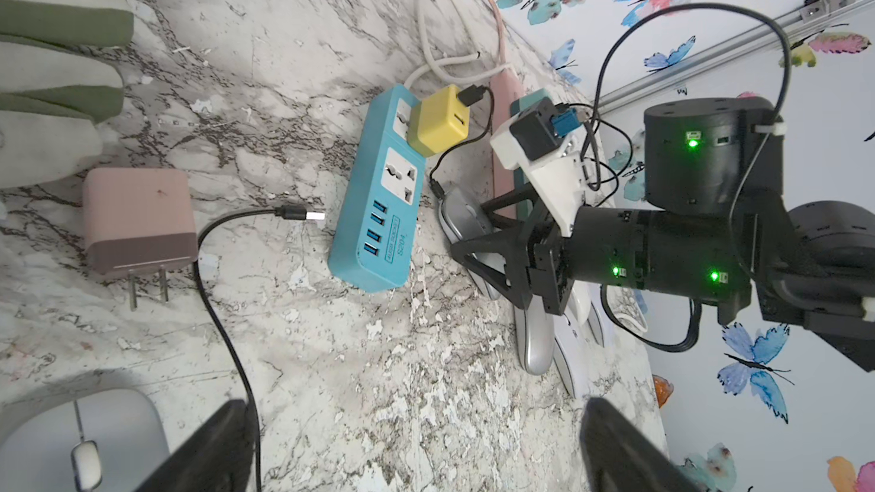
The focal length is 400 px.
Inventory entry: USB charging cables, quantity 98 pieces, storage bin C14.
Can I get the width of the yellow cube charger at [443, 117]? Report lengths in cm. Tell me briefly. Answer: In reality, the yellow cube charger at [443, 117] is 5.3 centimeters wide.
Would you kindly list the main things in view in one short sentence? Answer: In view are power strips, charger blocks, cables, computer mice, a black robot arm with green lights, and butterfly decorations on a white surface.
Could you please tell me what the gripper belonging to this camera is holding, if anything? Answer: Nothing
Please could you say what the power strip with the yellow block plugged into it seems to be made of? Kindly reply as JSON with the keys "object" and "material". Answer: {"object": "power strip", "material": "plastic"}
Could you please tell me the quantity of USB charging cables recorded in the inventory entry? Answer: The recorded quantity is 98 pieces.
